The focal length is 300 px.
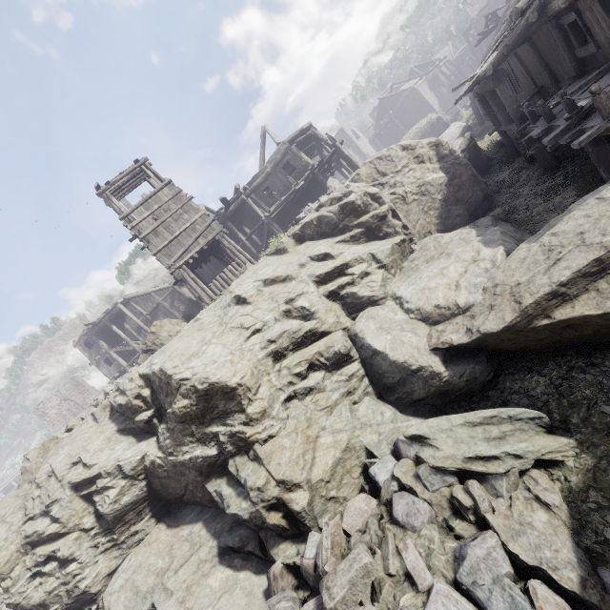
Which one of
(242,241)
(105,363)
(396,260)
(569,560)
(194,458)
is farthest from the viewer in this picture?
(105,363)

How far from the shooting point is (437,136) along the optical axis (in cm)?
3472

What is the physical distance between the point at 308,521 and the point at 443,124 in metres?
40.4

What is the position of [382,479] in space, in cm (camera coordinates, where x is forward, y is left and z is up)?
(648, -165, -372)

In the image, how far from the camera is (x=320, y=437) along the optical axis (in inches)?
294

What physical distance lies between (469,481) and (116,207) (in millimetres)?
18723

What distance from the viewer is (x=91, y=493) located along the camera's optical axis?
29.1ft

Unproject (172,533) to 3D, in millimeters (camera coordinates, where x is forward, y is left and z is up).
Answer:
(8906, 3883, -6666)

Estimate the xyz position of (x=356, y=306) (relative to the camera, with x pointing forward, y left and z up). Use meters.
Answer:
(9.98, -1.70, -0.05)

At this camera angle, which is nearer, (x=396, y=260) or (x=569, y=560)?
(x=569, y=560)

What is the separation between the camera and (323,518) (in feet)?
21.8

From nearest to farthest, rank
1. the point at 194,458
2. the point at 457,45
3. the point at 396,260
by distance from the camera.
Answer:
1. the point at 194,458
2. the point at 396,260
3. the point at 457,45

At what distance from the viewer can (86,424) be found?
10.4 m

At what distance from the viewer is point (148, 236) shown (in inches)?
639

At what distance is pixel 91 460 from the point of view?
8.87 meters

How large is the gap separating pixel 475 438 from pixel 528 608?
2.56 m

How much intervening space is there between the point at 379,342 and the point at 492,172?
1544 cm

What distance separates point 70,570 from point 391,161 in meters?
18.6

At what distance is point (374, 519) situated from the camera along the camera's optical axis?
5.96 meters

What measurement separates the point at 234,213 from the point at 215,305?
14.2 m

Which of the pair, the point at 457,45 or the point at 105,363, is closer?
the point at 105,363

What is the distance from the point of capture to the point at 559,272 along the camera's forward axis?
5734 millimetres

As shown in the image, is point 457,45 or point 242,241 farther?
point 457,45
